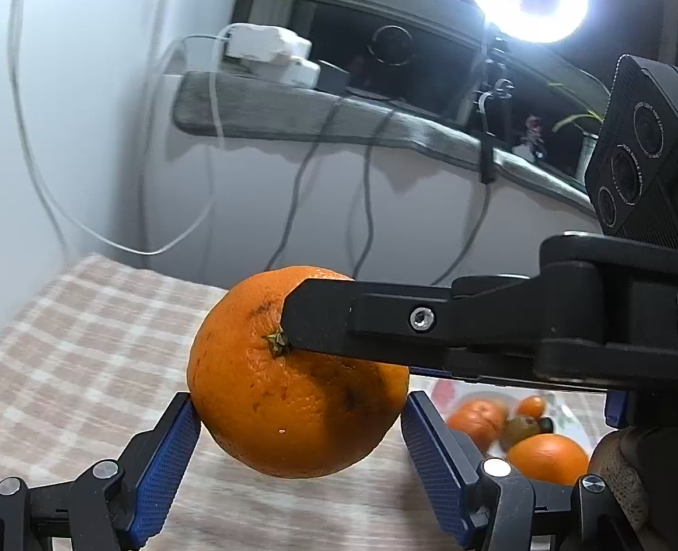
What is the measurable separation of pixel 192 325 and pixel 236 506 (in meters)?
0.160

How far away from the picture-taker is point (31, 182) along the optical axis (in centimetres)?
21.6

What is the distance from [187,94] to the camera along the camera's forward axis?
1.247ft

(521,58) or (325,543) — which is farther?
(521,58)

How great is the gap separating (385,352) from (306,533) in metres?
0.158

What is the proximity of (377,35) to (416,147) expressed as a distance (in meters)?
0.861

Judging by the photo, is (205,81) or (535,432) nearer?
(535,432)

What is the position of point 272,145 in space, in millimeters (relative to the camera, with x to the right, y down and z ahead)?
(-82, -167, 432)

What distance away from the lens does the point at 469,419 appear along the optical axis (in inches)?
8.10

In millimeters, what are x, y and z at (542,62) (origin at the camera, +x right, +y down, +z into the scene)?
(734, -758, 952)

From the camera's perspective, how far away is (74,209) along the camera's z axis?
298mm

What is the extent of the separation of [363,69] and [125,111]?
0.940 meters

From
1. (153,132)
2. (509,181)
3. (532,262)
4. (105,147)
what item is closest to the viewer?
(105,147)

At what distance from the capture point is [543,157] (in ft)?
3.468

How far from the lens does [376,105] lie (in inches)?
16.26

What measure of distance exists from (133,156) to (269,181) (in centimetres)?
18.9

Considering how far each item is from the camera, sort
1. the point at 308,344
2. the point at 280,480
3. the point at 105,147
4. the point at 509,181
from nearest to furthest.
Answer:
the point at 308,344
the point at 280,480
the point at 105,147
the point at 509,181

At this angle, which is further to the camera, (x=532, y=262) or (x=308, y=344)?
(x=532, y=262)

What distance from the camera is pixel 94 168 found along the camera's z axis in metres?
0.317

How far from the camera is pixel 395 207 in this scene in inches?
18.83

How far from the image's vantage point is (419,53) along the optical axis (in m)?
1.023

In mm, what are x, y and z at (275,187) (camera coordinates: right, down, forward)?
(-83, -117, 461)

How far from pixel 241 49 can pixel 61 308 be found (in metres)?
0.388
